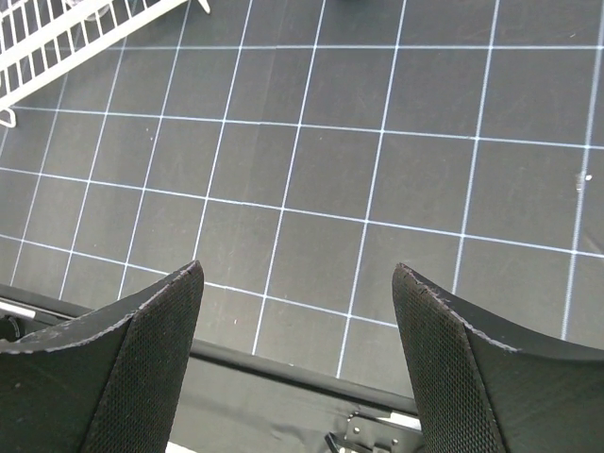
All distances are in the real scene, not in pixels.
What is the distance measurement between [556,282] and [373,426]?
235mm

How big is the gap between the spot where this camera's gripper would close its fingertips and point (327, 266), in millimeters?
285

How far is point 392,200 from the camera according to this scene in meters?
0.421

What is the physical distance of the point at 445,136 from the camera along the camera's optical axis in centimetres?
41.4

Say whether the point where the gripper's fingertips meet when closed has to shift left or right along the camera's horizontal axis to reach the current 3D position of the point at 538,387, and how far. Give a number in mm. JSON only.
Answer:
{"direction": "right", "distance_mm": 40}

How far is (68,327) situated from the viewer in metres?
0.084

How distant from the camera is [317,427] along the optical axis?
0.405 metres

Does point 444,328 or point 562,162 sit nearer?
point 444,328

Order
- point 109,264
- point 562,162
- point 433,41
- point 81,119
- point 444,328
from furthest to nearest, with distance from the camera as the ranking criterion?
point 81,119 → point 109,264 → point 433,41 → point 562,162 → point 444,328

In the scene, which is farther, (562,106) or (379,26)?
(379,26)

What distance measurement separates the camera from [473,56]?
1.371ft

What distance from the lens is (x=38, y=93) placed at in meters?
0.615

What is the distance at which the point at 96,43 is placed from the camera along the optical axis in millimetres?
514

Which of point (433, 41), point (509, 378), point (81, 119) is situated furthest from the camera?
point (81, 119)

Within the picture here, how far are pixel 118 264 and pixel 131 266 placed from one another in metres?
0.023

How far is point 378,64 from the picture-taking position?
0.449 m

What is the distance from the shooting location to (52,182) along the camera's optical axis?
22.65 inches

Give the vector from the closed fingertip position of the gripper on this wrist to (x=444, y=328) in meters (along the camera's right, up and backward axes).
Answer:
(0.039, -0.008, 0.055)

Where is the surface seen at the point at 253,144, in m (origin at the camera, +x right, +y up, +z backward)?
(-0.065, 0.106, -0.483)

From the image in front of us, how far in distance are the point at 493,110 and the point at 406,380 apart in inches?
12.12

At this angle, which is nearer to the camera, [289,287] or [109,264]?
[289,287]

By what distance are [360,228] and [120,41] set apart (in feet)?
1.594

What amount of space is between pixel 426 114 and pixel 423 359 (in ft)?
1.216

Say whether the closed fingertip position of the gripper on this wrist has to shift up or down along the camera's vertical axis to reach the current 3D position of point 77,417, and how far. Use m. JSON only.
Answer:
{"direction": "down", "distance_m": 0.017}

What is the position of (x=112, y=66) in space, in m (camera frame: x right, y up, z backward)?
(-0.300, 0.251, -0.575)

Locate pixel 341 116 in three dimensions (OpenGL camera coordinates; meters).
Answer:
(0.046, 0.134, -0.453)

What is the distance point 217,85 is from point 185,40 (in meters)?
0.100
